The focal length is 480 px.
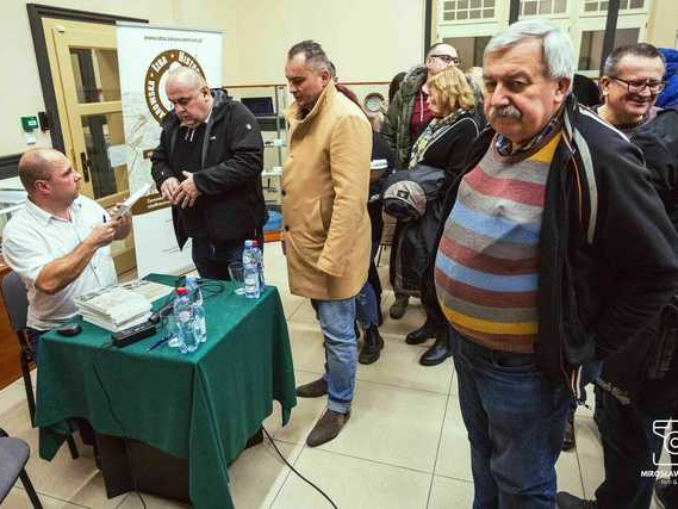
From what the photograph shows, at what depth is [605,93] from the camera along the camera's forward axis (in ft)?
5.83

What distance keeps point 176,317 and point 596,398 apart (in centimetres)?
141

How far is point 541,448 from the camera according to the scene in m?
1.21

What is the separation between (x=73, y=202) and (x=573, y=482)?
2.31 m

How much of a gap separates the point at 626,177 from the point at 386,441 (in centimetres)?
158

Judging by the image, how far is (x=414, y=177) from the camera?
2.35 m

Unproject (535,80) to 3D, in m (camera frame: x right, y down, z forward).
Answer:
(0.41, -0.37, 1.00)

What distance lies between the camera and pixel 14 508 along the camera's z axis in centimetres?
187

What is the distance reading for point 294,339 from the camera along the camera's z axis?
119 inches

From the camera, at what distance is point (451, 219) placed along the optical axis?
1.24 metres

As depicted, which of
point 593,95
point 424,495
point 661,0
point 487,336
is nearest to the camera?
point 487,336

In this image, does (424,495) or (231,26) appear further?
(231,26)

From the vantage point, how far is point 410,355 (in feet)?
9.25

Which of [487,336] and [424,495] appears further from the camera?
[424,495]

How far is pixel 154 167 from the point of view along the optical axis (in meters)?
2.46

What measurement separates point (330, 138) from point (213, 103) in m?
0.81

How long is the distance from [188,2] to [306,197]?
12.3ft

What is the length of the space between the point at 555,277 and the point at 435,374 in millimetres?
1721

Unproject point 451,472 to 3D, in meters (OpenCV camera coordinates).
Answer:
(0.46, 0.89, 1.95)

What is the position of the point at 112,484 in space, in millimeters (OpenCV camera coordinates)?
(-863, 877, 1861)

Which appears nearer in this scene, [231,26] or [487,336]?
[487,336]

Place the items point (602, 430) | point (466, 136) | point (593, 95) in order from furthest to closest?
1. point (593, 95)
2. point (466, 136)
3. point (602, 430)

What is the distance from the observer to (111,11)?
3.85 metres
